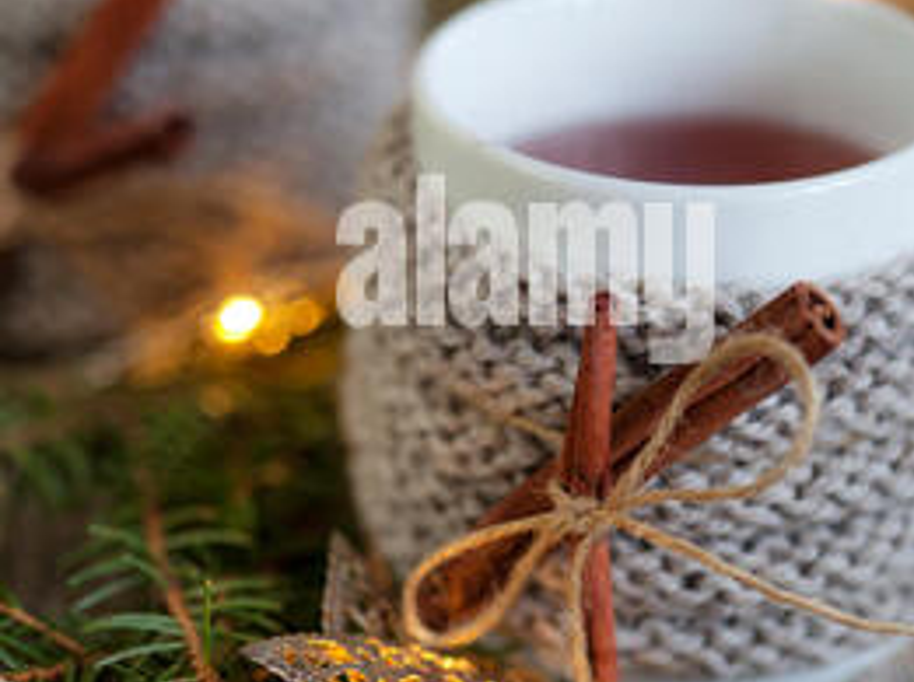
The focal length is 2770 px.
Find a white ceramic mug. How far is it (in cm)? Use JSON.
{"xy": [709, 75], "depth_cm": 46.3}
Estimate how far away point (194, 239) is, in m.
0.524
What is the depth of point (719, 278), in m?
0.396
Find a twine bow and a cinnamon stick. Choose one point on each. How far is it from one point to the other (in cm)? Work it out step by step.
Twine bow: pixel (621, 515), depth ≈ 39.2 cm
Cinnamon stick: pixel (635, 428), depth ≈ 39.4 cm
Gap in the image plane ≈ 1.3 cm
Depth gap = 39.4 - 39.2 = 0.2 cm
Total distance = √(gap in the image plane² + depth gap²) = √(1.3² + 0.2²) = 1.3 cm
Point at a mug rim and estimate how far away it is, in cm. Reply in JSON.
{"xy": [740, 197], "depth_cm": 39.0}
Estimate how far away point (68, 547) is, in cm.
48.2
